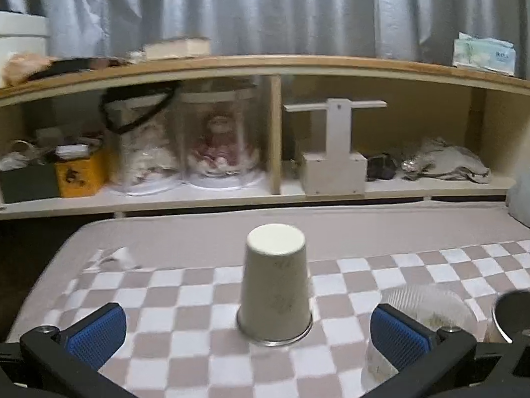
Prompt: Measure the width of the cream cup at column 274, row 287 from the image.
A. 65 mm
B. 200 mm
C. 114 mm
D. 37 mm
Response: A.

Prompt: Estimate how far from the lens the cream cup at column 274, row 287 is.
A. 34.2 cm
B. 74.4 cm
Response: A.

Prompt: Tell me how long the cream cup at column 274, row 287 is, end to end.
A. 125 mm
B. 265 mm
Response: A.

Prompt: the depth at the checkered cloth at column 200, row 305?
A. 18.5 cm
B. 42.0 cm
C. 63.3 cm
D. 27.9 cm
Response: B.

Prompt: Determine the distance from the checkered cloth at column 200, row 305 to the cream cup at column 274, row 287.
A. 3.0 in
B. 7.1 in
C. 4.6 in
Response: C.

